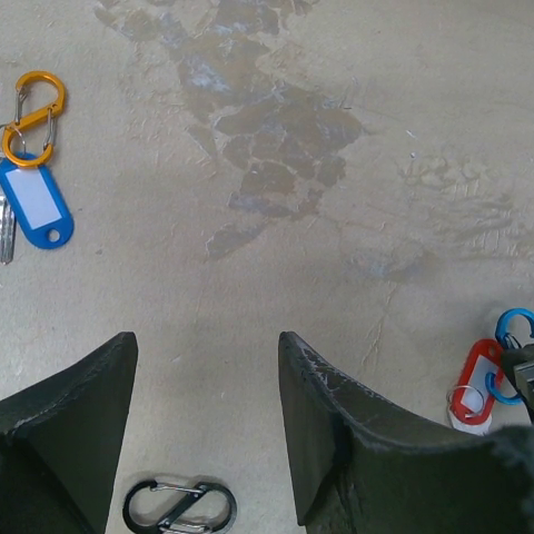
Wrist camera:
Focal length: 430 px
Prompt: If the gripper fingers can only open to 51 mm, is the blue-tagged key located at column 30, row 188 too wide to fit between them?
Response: No.

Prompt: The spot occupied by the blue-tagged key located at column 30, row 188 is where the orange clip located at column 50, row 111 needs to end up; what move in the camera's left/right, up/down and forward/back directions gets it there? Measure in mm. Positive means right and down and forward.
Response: -7, +38, -6

